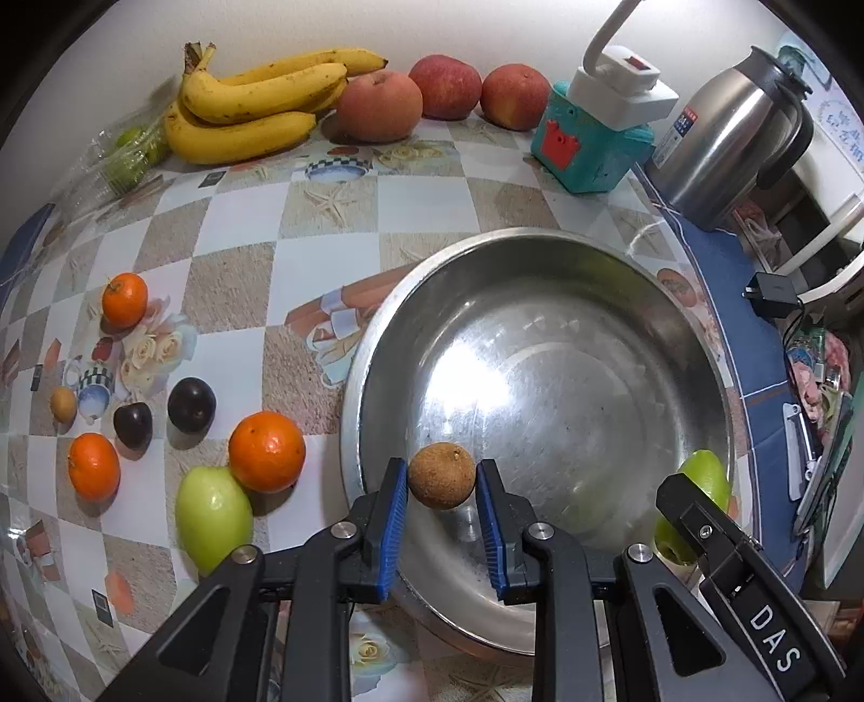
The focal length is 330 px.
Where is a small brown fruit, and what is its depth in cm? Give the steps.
Pixel: (441, 474)
Edges: (441, 441), (441, 510)
Size in the image = 510 - 441 = 69 px
Actual size ≈ 2.6 cm
Depth = focal length * actual size / size in the image = 330 * 2.6 / 69 = 12.4 cm
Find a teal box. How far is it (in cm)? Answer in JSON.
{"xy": [585, 145], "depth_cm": 19.4}
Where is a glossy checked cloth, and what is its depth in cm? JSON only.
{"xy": [324, 216], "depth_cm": 19.3}
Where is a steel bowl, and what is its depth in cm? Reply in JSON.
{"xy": [539, 258], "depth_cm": 18.0}
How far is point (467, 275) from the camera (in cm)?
16.7
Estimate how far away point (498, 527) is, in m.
0.077
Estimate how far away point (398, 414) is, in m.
0.152
